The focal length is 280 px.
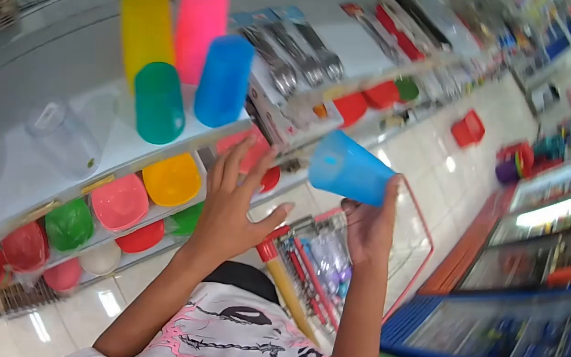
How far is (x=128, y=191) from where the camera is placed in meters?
0.671

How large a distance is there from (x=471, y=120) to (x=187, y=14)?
9.550 ft

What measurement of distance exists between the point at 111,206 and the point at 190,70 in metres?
0.472

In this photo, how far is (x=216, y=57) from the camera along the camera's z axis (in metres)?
0.309

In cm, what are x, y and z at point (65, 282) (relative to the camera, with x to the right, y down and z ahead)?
(-98.9, 48.2, 93.1)

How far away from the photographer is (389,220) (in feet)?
1.170

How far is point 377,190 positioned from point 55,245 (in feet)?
2.685

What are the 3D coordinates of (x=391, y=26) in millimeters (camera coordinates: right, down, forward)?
(317, -424, 672)

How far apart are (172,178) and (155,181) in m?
0.057

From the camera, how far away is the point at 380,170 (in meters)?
0.360

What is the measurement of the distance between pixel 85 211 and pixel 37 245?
0.192 m

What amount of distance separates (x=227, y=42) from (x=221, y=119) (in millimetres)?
131

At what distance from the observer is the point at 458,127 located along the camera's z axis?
2.252 metres

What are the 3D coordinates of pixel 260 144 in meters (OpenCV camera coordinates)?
(-0.077, -0.107, 0.893)

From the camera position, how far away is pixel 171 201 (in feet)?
2.474

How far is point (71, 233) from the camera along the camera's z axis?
0.643 metres

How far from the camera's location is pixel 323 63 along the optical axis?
0.522 m

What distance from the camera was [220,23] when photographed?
1.126ft
